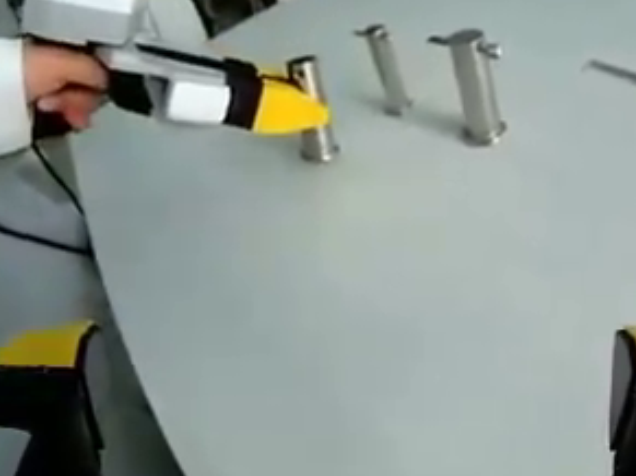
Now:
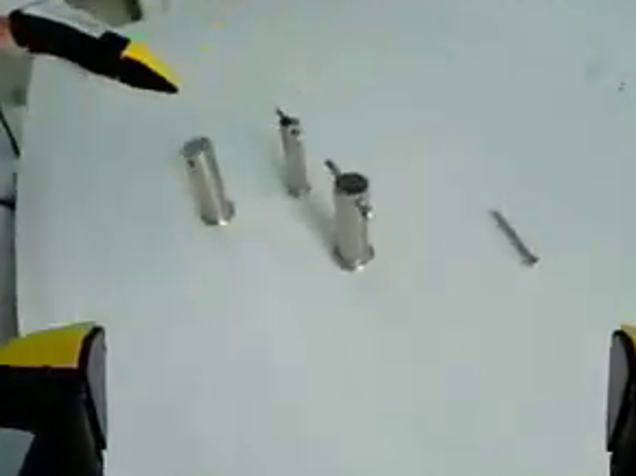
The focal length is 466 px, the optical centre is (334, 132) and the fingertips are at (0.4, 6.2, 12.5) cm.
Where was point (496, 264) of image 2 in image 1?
[618, 96]
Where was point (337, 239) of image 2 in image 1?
[464, 120]
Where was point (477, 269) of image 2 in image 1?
[605, 103]
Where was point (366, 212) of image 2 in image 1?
[492, 54]
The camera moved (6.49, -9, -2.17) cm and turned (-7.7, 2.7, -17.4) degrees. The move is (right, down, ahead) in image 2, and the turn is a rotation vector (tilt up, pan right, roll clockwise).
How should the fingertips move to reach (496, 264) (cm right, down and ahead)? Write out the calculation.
Match in image 1: (618, 96)
Lens distortion: significant, but it mostly cancels in the depth
With the camera's turn undone = (618, 96) rotated by (7.7, -2.7, 17.4) degrees = (598, 117)
Shift in y = 117 - 264 = -147 px
Pixels from centre = 117 - 132 = -15 px
Depth = (focal length * move down - pixels from centre * move ahead) / shift = (466 * (-9) - (-15) * (-2.17)) / (-147) = (-4194 - 32.55) / (-147) = -4226.55 / (-147) = 28.8 cm
Right of the camera ~ 10.7 cm
Down from the camera ~ 8.7 cm
From the fingertips = (right, down, depth) - fingertips = (10.7, 8.7, 28.8) - (0.4, 6.2, 12.5) = (10.3, 2.5, 16.3) cm
Between the fingers? no
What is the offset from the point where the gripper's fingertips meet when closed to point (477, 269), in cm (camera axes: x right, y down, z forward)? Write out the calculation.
Match in image 1: (605, 103)
Lens distortion: significant, but it mostly cancels in the depth
With the camera's turn undone = (605, 103) rotated by (7.7, -2.7, 17.4) degrees = (584, 120)
Shift in y = 120 - 269 = -149 px
Pixels from centre = 120 - 132 = -12 px
Depth = (focal length * move down - pixels from centre * move ahead) / shift = (466 * (-9) - (-12) * (-2.17)) / (-149) = (-4194 - 26.04) / (-149) = -4220.04 / (-149) = 28.3 cm
Right of the camera ~ 9.3 cm
Down from the camera ~ 8.9 cm
From the fingertips = (right, down, depth) - fingertips = (9.3, 8.9, 28.3) - (0.4, 6.2, 12.5) = (8.9, 2.7, 15.8) cm
Between the fingers? no
